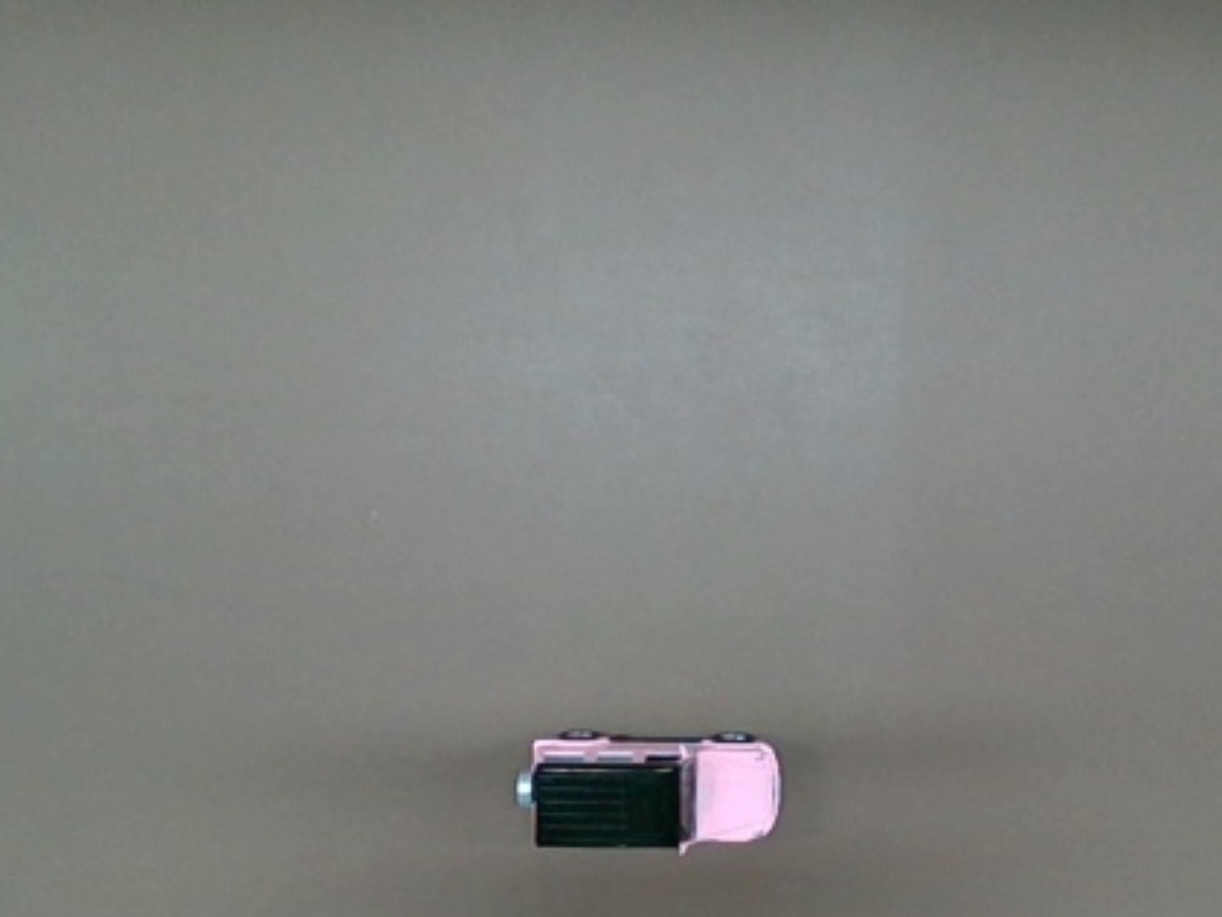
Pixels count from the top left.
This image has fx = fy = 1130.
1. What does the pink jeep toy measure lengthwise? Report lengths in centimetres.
about 13.1 cm
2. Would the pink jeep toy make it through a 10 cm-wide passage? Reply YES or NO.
YES
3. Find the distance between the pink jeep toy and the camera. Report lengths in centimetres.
about 54.9 cm
